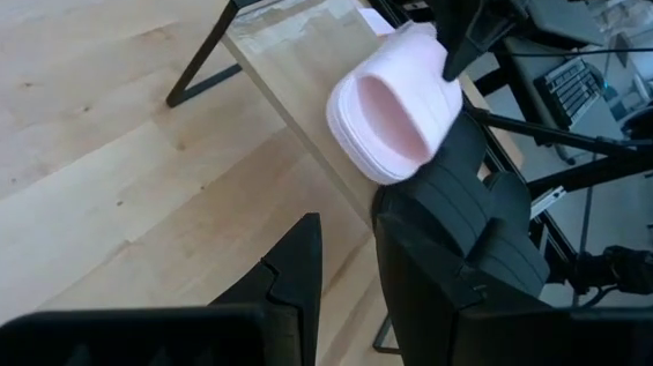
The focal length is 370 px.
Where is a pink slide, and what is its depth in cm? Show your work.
Pixel: (393, 104)
Edges: (363, 62), (440, 144)
Size in pixels = sqrt((440 - 363)^2 + (144 - 62)^2) = 112 px
Physical size ≈ 9.5 cm
Distance = focal length * physical size / size in pixels = 370 * 9.5 / 112 = 31.4 cm
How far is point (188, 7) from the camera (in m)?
0.491
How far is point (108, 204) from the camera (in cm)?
35.4
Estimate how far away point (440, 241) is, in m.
0.336
